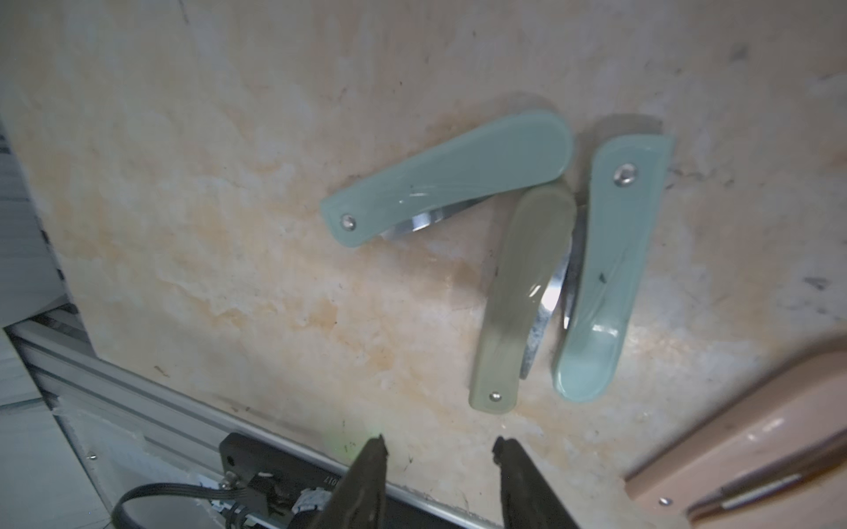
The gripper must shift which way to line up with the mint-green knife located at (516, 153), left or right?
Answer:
Right.
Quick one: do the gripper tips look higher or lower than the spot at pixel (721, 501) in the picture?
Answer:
Higher.
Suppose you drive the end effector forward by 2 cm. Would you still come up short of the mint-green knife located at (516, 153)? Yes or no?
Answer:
Yes.
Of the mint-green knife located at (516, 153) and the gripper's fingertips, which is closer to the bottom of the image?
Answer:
The gripper's fingertips.
